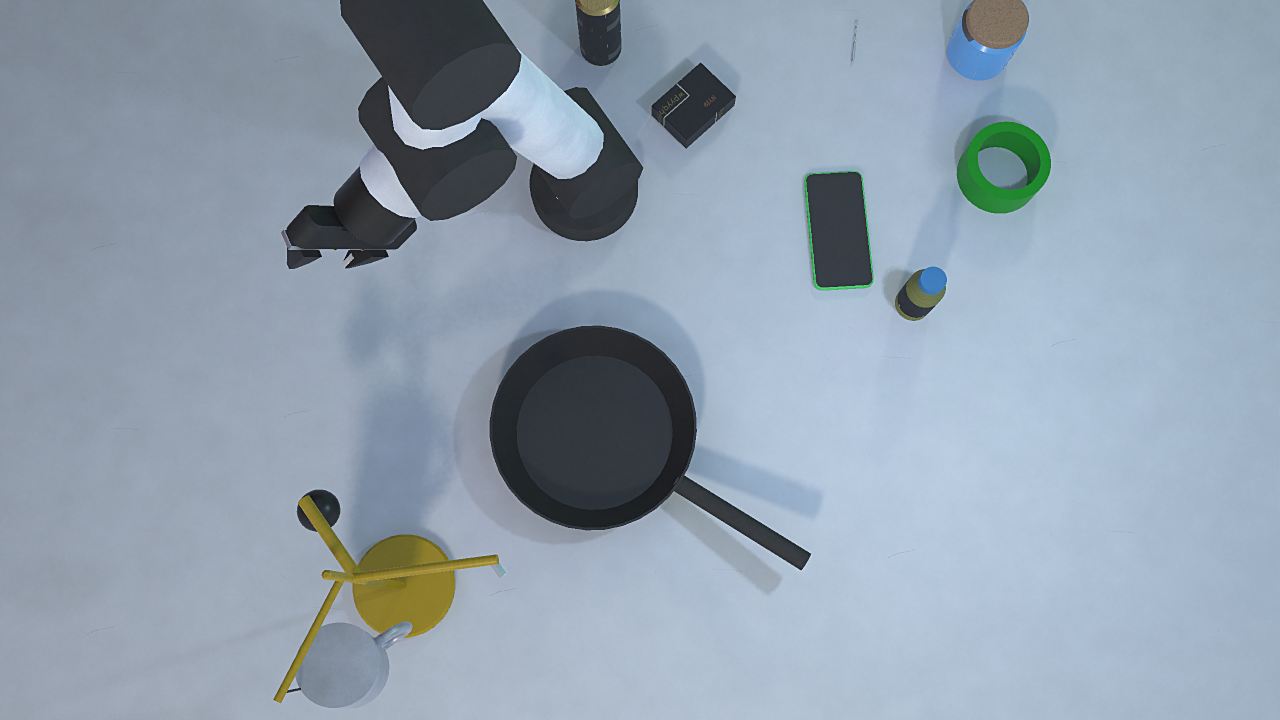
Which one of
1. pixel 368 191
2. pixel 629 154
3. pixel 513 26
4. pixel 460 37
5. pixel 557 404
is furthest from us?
pixel 513 26

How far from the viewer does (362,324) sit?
1401mm

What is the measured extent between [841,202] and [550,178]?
37.4 cm

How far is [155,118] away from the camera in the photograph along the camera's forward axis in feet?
4.79

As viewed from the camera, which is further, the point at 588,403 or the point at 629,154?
the point at 588,403

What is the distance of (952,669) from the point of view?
131.0 centimetres

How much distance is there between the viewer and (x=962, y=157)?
4.677ft

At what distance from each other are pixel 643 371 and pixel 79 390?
680 mm

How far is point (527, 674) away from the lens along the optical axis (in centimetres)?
131.0

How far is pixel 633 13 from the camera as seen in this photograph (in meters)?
1.49

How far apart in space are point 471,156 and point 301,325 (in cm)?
50.5

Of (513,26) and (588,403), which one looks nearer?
(588,403)

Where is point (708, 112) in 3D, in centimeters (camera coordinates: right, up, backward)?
(8.5, 30.8, -143.1)

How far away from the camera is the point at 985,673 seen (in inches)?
51.55

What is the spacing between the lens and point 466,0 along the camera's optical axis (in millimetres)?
885

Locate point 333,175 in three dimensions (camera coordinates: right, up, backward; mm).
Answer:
(-385, 232, -1444)

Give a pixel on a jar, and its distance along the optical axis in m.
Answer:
(987, 37), 1.380 m

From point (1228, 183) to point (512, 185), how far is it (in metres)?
0.90
